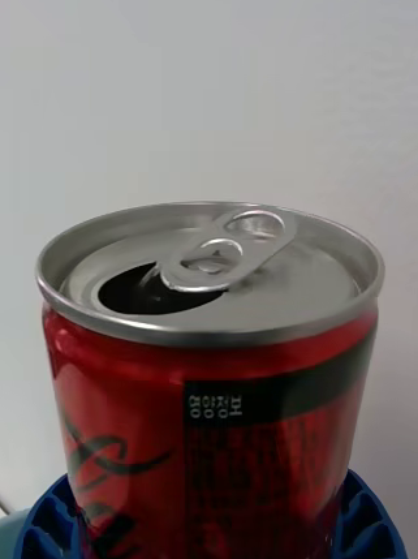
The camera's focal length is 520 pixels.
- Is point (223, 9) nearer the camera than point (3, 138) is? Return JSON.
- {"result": true}
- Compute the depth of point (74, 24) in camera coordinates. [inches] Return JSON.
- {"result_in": 9.1}
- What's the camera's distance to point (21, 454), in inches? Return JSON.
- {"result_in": 18.4}
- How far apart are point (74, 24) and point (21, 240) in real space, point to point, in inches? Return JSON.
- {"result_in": 5.7}
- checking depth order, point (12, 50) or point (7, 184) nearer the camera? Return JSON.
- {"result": "point (12, 50)"}
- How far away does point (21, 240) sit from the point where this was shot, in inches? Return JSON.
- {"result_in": 12.9}
